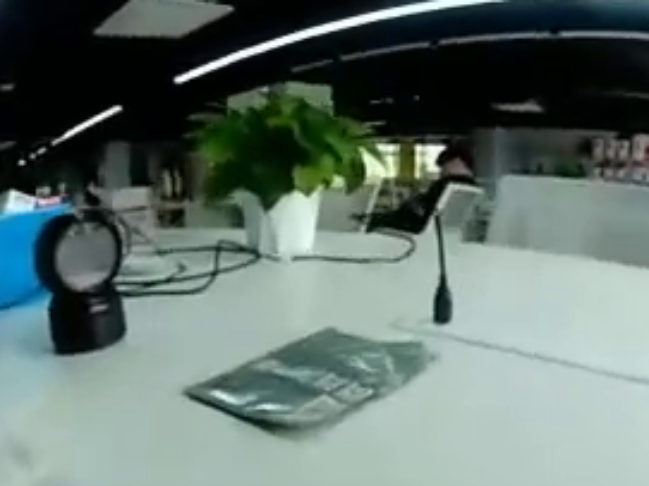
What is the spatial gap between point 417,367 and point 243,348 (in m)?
0.154

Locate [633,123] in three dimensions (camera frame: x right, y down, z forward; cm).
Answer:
(341.3, -160.9, 499.7)

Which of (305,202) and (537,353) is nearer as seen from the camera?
(537,353)

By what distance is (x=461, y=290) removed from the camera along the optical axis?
606 millimetres

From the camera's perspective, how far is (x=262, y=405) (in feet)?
0.982

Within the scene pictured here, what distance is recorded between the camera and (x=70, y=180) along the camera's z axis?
591.3 cm

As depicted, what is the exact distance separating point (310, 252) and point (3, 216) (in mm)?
550

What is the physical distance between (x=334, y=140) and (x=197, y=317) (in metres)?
0.463

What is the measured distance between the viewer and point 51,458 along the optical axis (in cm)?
25.1

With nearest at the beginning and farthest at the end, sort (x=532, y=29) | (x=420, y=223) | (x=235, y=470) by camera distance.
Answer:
(x=235, y=470), (x=420, y=223), (x=532, y=29)

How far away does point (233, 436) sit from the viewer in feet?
0.882

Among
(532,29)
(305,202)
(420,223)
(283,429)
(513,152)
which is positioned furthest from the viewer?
(513,152)

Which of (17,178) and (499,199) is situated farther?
(17,178)

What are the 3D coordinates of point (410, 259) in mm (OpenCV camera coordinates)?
(140, 26, 828)

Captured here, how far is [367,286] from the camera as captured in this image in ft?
2.098

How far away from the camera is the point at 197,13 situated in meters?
3.983

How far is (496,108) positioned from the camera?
18.622 feet

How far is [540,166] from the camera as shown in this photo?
549.6 cm

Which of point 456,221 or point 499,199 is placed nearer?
point 499,199

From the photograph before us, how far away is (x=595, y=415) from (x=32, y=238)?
0.793 m

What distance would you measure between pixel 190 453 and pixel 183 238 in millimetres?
1209

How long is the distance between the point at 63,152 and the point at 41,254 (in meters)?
6.445

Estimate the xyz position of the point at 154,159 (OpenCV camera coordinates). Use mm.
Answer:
(-2058, -1112, 5970)
